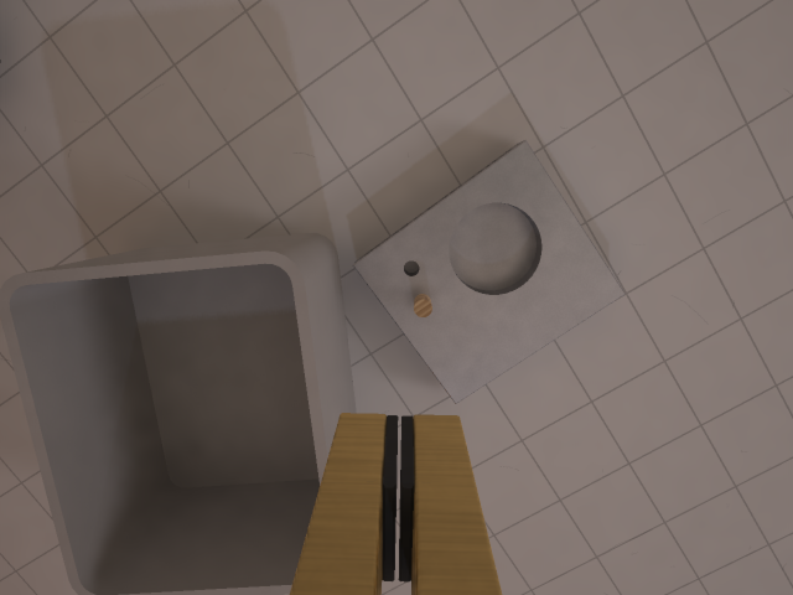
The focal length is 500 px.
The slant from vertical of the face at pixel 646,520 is 90°.
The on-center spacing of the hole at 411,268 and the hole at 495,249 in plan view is 4 cm.
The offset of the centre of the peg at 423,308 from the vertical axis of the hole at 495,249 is 4 cm.
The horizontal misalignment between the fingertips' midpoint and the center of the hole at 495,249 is 5 cm.
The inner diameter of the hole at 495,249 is 4 cm.
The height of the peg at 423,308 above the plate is 1 cm.
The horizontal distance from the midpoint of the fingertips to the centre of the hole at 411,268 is 2 cm.
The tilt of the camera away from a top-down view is 12°.
